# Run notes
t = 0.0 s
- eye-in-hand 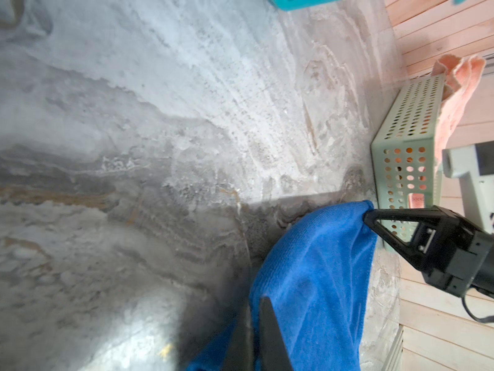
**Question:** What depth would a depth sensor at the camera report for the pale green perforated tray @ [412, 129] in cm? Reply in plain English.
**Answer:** About 31.4 centimeters.

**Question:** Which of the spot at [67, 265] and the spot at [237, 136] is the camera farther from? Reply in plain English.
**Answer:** The spot at [237, 136] lies farther out.

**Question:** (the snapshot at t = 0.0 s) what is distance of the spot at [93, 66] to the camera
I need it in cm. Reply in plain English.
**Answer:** Around 8.6 centimeters.

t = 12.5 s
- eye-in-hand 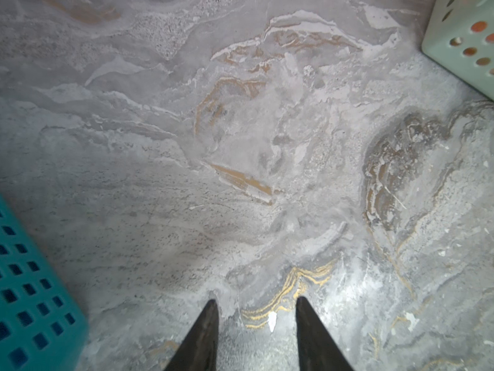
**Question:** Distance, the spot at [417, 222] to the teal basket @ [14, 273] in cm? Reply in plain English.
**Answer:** About 26.5 centimeters.

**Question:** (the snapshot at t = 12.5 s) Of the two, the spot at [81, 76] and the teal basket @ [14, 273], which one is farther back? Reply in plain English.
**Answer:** The farther one is the spot at [81, 76].

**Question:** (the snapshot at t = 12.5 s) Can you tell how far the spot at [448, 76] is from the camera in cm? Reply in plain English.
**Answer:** Depth: 18.9 centimeters.

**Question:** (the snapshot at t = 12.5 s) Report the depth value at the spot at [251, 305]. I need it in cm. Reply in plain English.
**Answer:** I'd estimate 14.5 centimeters.

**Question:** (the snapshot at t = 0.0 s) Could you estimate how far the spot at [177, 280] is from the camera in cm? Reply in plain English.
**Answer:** 11.1 centimeters.

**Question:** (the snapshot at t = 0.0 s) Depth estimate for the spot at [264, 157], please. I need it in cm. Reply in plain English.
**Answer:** Estimated at 15.6 centimeters.

